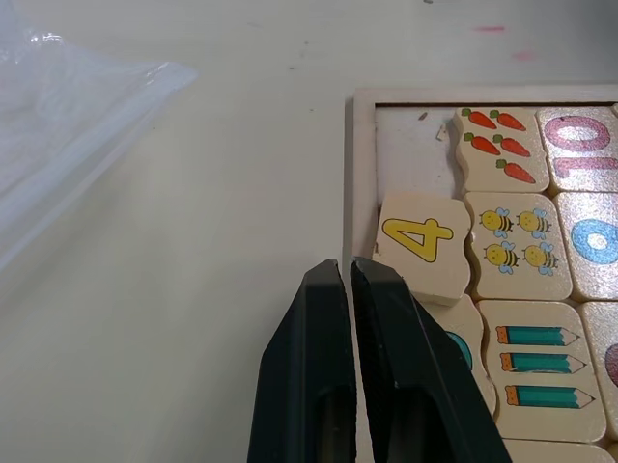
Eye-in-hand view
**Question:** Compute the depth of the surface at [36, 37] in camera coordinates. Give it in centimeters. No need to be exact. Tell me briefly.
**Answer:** Close to 18 cm.

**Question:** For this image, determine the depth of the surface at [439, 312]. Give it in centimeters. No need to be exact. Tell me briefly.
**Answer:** 11 cm from the camera.

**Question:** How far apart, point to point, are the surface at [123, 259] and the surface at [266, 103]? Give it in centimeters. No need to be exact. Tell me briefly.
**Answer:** Best guess: 8 cm.

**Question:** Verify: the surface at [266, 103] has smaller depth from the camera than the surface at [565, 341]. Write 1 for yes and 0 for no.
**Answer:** 0

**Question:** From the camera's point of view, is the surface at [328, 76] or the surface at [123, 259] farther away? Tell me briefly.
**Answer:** The farther one is the surface at [328, 76].

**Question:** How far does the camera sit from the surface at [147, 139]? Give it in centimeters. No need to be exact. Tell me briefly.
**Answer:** It's about 15 cm away.

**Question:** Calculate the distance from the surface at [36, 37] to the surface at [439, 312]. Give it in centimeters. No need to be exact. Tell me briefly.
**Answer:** ~22 cm

